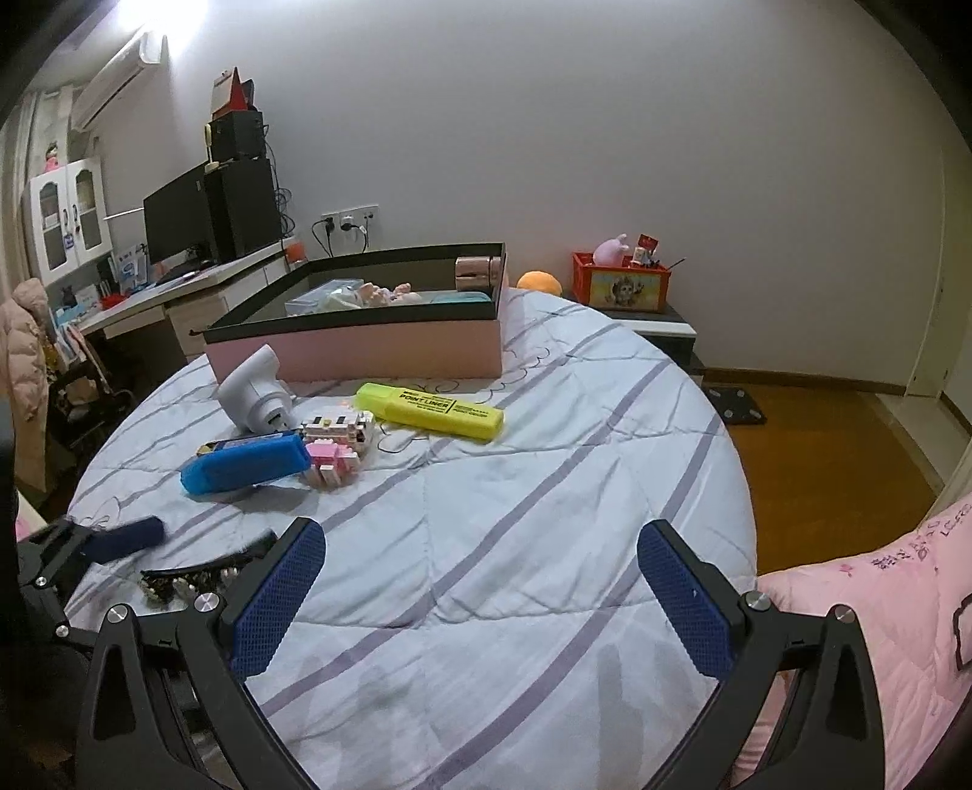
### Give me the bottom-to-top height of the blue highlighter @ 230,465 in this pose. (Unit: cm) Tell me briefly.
Its top is 3.1 cm up.

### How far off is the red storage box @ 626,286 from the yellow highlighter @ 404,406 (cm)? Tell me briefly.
They're about 113.9 cm apart.

